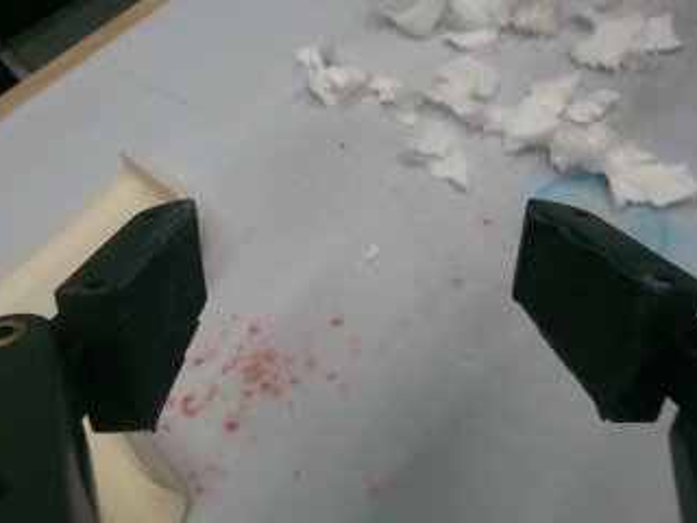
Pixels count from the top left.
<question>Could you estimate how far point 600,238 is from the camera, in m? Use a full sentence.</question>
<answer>Looking through the camera, point 600,238 is about 0.088 m away.</answer>
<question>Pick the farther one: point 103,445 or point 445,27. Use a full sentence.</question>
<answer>As for point 103,445 and point 445,27, the farther away is point 445,27.</answer>
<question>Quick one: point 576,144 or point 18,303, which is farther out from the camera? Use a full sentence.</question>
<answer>Of point 18,303 and point 576,144, the camera is farther from point 18,303.</answer>
